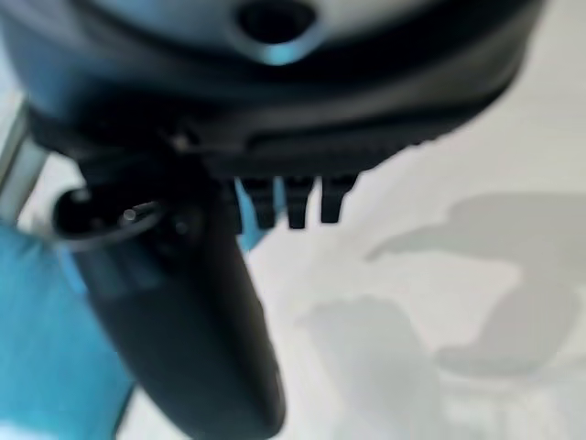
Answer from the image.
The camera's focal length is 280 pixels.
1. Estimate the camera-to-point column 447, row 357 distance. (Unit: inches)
9.3 inches.
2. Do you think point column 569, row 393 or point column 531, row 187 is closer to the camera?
Point column 569, row 393.
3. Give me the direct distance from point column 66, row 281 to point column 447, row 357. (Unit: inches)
22.3 inches.
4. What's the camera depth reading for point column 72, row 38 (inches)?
1.6 inches.
